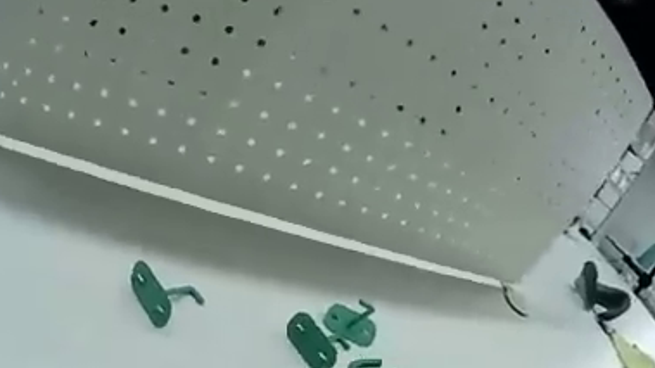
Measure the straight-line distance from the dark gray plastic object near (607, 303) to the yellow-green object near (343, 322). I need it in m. 0.757 meters
